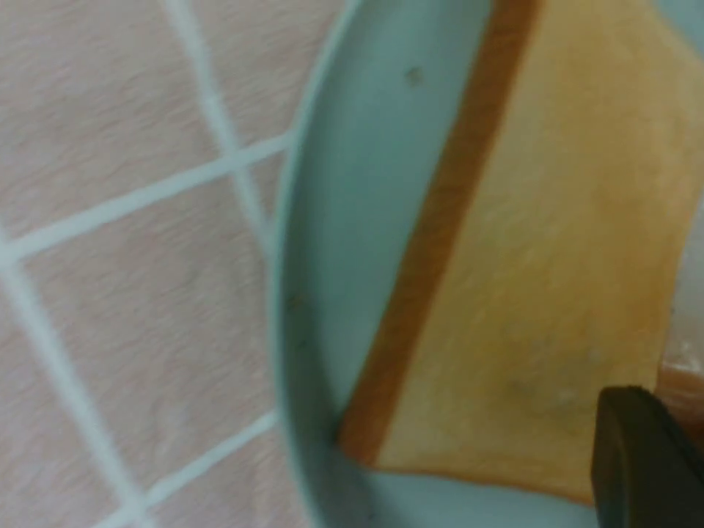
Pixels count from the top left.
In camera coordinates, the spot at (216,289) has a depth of 13.5 centimetres.
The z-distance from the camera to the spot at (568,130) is 13.3 centimetres.
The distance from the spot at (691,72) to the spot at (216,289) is 11.2 centimetres.
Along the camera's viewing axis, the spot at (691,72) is 14.3 centimetres out.
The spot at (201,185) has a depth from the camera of 13.2 centimetres.
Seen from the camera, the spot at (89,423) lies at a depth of 12.5 centimetres.
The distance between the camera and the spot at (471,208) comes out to 12.7 centimetres.
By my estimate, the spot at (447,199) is 13.3 centimetres from the camera.
